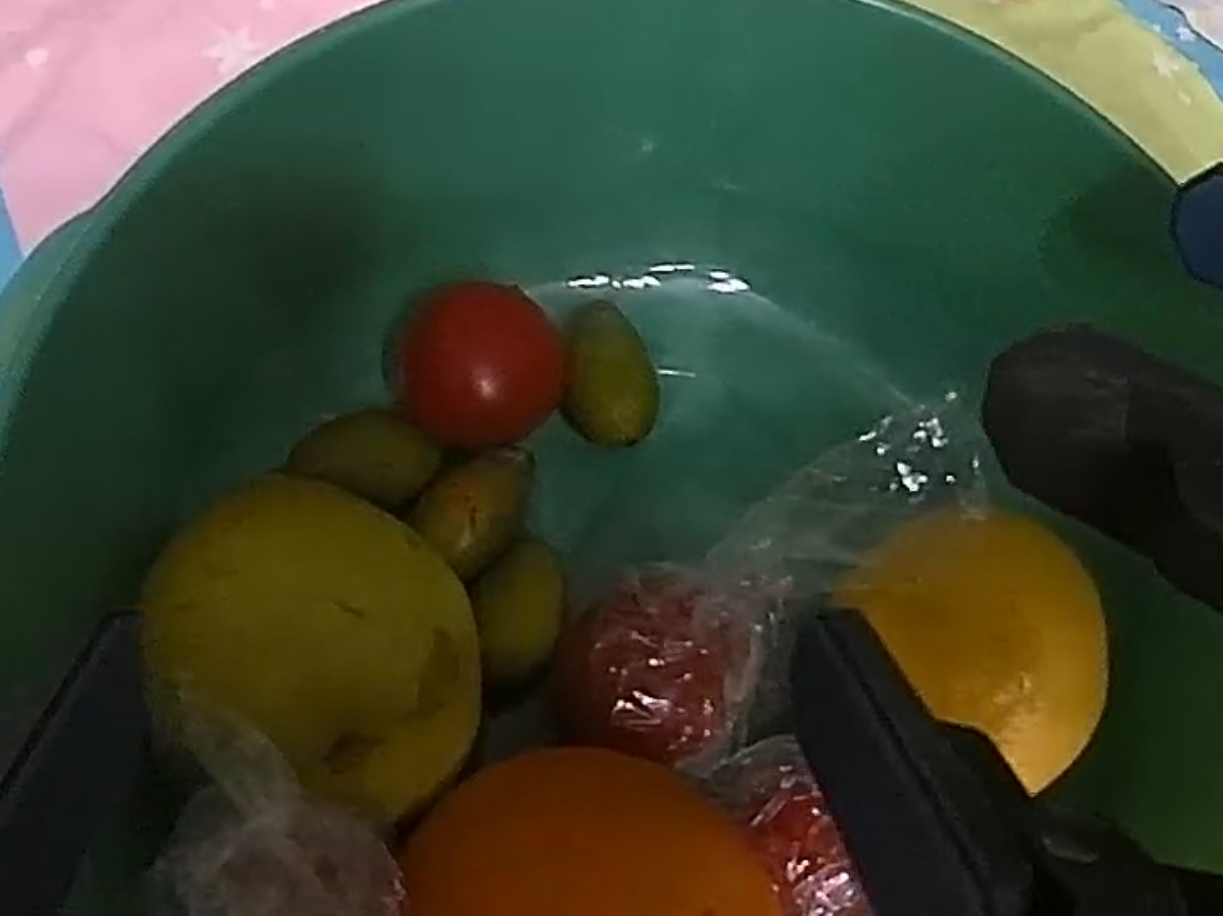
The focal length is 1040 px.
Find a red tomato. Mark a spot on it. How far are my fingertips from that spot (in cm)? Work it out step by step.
Where the fingertips would meet: at (478, 624), depth ≈ 13.1 cm
Red tomato: at (480, 351), depth ≈ 19.6 cm
Ahead = object depth - fingertip depth = 19.6 - 13.1 = 6.5 cm
Right of the fingertips ≈ 0.0 cm
Down from the fingertips ≈ -3.5 cm
Straight-line distance = sqrt(ahead^2 + right^2 + down^2) = sqrt(6.5^2 + 0.0^2 + (-3.5)^2) = 7.4 cm
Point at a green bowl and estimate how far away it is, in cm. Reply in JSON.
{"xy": [847, 197], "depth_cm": 20.0}
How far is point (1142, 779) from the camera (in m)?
0.144
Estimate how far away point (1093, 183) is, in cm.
16.3
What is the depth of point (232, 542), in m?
0.148
